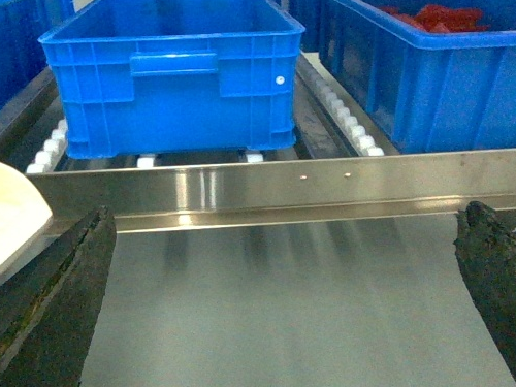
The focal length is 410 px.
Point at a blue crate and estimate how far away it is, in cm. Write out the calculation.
Position in the image: (163, 69)
Endpoints: (54, 76), (295, 64)
Size in the image = sqrt((295 - 54)^2 + (76 - 64)^2) = 241 px
Real size ≈ 31.0 cm
Depth = focal length * real size / size in the image = 410 * 31.0 / 241 = 52.7 cm
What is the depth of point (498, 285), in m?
0.08
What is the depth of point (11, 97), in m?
0.78
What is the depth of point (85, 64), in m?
0.51
